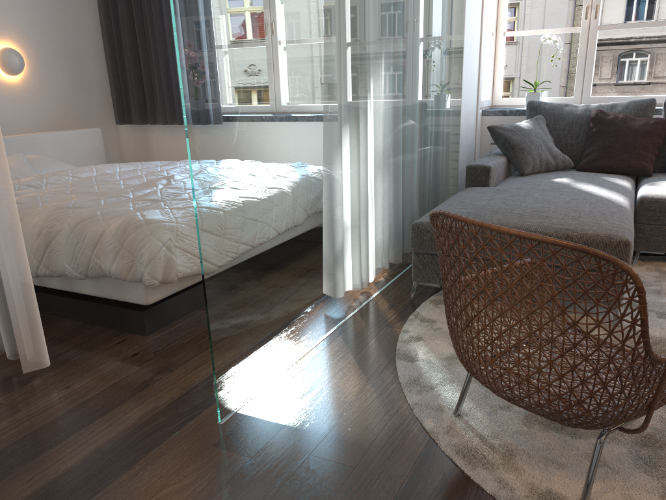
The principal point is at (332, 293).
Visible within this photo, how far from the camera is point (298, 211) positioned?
2.18 metres

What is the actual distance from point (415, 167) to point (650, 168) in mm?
1565

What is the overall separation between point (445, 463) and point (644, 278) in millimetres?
2027

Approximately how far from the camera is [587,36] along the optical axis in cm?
433

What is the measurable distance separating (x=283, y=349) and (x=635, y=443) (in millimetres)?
1222

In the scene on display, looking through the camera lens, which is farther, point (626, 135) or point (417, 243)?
point (626, 135)

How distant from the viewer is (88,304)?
8.88ft

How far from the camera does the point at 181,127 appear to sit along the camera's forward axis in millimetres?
5135

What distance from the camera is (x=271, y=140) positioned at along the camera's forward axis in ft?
6.42

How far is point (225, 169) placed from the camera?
175 centimetres

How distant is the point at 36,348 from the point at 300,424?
1.08m

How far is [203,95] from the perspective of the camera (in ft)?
5.33

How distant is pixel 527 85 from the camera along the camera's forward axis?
56550 millimetres

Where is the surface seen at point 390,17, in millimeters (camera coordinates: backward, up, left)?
(-2718, 1300, -272)

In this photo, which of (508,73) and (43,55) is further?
(508,73)

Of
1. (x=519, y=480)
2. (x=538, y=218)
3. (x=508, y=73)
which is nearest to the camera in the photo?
(x=519, y=480)

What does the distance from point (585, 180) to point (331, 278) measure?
1.93 metres

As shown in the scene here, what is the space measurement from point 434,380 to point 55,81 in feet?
14.3

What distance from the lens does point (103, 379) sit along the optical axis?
222 centimetres

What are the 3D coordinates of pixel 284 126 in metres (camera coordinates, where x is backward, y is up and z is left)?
(-2.02, 0.58, 0.17)

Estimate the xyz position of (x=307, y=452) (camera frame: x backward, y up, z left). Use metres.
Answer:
(-1.74, -0.48, 0.08)

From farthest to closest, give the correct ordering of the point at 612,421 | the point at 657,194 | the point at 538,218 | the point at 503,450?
the point at 657,194 > the point at 538,218 > the point at 503,450 > the point at 612,421

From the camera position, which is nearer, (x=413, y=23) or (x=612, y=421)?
(x=612, y=421)
